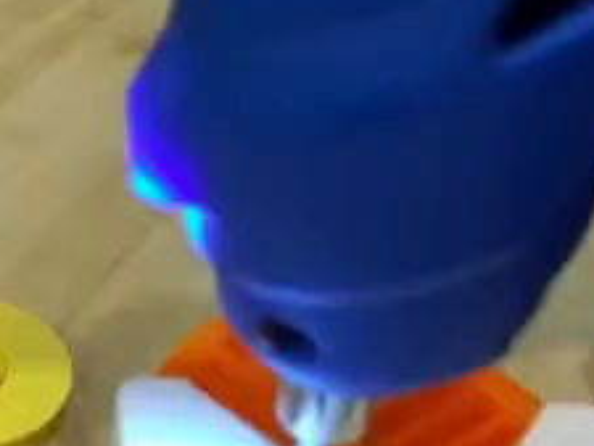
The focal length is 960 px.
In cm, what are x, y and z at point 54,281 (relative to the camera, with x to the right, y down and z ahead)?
(-11.6, 2.8, 45.3)

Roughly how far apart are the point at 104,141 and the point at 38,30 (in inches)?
6.46

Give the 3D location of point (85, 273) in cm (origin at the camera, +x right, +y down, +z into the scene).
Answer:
(-10.3, 2.4, 46.3)

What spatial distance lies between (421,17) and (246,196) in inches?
1.10

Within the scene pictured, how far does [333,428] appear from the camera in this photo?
0.114 metres

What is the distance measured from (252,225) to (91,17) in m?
0.658

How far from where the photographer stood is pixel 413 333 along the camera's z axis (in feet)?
0.403

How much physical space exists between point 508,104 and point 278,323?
1.65 inches

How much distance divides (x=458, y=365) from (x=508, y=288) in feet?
0.037

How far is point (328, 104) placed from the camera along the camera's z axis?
102 millimetres

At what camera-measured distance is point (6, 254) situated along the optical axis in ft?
1.506

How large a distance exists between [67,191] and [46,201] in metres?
0.016

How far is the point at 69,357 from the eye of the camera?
41.1 cm

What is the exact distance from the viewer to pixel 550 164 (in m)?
0.110

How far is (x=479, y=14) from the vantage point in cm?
9.7

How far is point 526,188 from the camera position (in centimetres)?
11.0

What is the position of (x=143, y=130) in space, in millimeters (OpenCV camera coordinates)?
(-15, -9, 96)

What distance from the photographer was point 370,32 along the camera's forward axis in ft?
0.325
